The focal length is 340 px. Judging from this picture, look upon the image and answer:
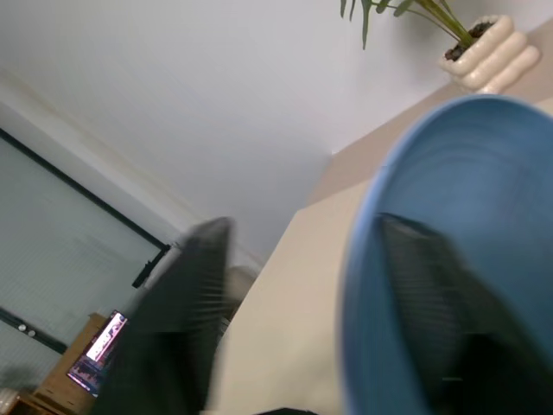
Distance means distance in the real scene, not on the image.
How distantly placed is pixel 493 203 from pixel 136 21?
941 millimetres

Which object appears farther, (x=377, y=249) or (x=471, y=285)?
(x=377, y=249)

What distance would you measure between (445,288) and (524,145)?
11.6 centimetres

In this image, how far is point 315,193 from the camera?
834mm

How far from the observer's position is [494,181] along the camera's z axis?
14.4 centimetres

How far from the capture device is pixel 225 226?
0.092 m

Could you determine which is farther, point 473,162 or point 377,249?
point 473,162

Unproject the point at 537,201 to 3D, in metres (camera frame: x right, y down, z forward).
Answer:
(0.115, -0.003, 0.148)

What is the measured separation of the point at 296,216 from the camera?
83.2 centimetres

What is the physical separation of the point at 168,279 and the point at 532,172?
0.515 feet

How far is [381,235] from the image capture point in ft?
0.296

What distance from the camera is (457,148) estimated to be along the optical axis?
13.4 centimetres

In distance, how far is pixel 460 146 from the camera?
5.29 inches

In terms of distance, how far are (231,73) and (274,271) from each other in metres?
0.492

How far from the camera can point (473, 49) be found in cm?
45.4

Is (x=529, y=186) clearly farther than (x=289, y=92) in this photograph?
No

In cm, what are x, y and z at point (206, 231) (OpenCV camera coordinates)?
(-1.7, 0.6, 8.8)

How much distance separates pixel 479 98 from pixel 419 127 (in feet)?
0.114

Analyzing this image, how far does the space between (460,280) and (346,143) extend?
81.8 cm

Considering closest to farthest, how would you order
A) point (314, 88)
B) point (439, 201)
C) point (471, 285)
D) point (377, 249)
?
point (471, 285) < point (377, 249) < point (439, 201) < point (314, 88)

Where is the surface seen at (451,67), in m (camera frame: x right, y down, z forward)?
(0.253, -0.200, 0.481)

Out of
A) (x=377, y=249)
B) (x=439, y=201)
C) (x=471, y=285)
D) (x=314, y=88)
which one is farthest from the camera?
(x=314, y=88)

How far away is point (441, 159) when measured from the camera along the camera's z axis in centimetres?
13.0
